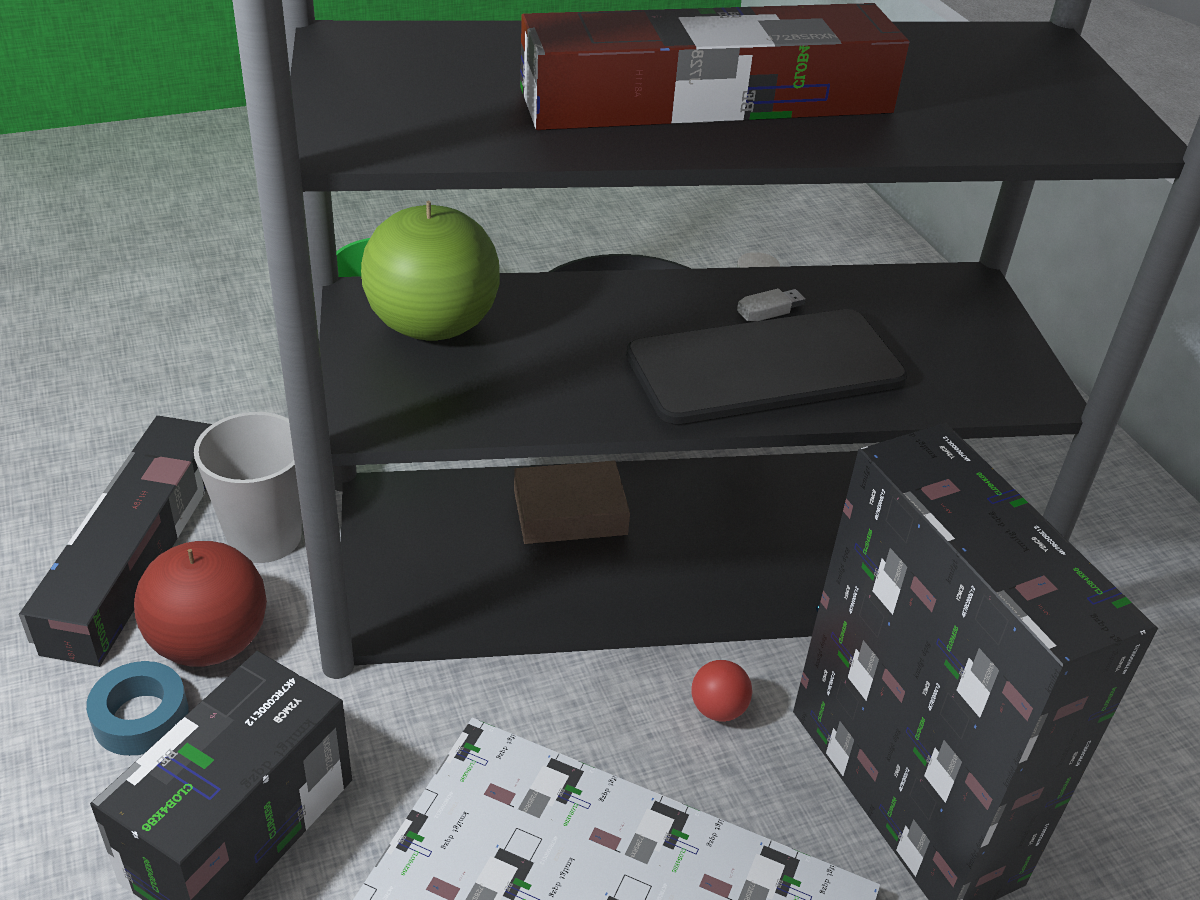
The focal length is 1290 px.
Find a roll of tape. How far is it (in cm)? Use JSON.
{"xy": [127, 689], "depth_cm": 76.4}
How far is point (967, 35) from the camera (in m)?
0.735
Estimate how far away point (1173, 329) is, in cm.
96.3
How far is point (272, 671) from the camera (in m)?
0.698
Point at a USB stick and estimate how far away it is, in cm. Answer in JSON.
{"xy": [769, 304], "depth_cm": 79.7}
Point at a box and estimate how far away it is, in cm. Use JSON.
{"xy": [961, 664], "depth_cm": 61.5}
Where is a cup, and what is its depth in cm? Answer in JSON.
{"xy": [252, 503], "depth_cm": 81.4}
